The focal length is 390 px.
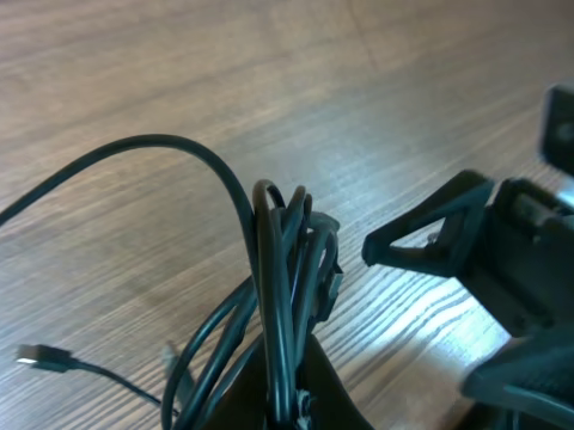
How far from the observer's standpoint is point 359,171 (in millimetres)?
379

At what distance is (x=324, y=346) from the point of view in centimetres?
33.8

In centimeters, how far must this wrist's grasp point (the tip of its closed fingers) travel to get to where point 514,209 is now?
16.6

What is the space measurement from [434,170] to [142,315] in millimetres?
321

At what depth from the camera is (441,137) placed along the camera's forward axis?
1.406 ft

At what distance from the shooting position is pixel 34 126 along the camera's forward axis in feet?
0.907

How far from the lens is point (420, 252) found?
0.716 ft

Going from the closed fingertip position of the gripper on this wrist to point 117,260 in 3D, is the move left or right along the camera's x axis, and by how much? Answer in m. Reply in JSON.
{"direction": "left", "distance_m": 0.124}

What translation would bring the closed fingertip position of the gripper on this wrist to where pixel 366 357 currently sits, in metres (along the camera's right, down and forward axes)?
(0.072, 0.097, 0.257)

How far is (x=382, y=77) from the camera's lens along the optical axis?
40.8 centimetres

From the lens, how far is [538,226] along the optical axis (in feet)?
0.609

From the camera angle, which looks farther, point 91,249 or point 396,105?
point 396,105

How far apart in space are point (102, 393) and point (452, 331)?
0.325 meters

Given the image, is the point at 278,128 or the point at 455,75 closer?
the point at 278,128

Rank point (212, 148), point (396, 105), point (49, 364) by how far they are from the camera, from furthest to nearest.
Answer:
point (396, 105) → point (212, 148) → point (49, 364)

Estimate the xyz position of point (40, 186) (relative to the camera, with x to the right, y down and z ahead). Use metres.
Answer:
(-0.173, -0.020, 0.272)

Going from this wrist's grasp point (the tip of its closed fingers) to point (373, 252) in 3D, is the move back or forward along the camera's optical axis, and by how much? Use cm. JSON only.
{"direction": "forward", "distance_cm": 10.6}

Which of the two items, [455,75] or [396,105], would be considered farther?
[455,75]

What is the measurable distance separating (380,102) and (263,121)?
0.443 ft

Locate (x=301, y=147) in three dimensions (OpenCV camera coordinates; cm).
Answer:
(1.4, -6.2, 35.8)

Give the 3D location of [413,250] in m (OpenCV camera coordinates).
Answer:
(0.071, 0.020, 0.216)

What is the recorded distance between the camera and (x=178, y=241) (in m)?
0.303

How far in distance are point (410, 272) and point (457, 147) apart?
160 mm

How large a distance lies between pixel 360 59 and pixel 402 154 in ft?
0.355

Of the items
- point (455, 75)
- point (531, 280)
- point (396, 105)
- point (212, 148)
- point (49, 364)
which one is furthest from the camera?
point (455, 75)

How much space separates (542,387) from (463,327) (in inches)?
10.76

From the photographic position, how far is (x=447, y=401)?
0.380m
